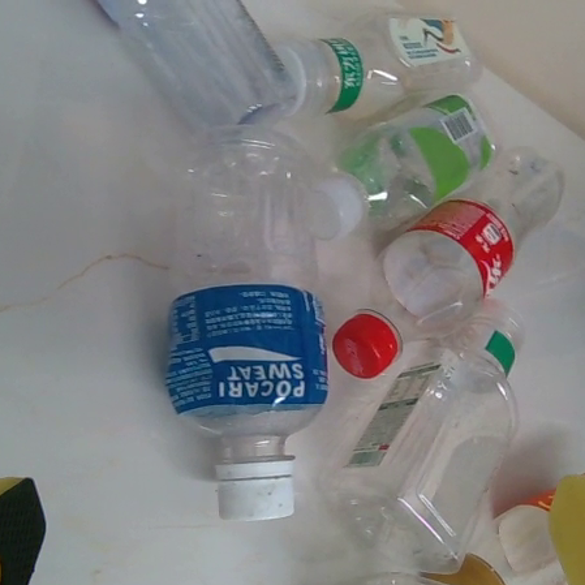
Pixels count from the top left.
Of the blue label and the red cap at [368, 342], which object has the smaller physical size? The red cap.
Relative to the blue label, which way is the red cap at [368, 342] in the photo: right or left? Right.
